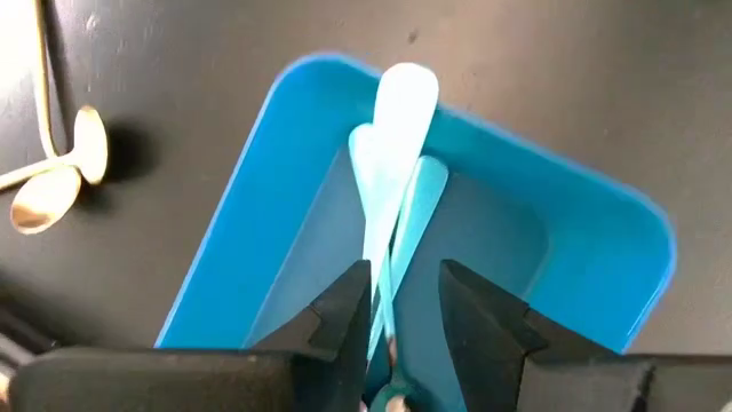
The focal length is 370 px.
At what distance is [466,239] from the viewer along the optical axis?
0.175 m

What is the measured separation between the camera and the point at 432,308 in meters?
0.177

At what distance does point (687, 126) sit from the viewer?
6.42 inches

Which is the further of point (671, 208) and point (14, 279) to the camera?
point (14, 279)

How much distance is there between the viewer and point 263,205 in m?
0.144

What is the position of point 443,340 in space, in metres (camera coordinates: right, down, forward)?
(0.035, 0.062, 0.177)

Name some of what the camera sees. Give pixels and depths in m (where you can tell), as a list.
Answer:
- blue bin (275, 183): 0.143 m
- light-blue-handled spoon (395, 172)

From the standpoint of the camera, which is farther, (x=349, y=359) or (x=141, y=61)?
(x=141, y=61)

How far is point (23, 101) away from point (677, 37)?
34.8 centimetres

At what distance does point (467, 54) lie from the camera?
7.02 inches

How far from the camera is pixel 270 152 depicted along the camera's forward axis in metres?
0.128

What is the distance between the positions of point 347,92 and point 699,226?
0.546 feet

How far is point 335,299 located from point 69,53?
0.243 meters

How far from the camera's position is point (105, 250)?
213 mm

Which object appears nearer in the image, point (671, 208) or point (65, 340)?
point (671, 208)

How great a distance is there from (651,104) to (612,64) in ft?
0.082

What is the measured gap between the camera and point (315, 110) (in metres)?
0.137

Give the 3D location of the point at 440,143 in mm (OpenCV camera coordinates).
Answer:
(28, -26, 143)
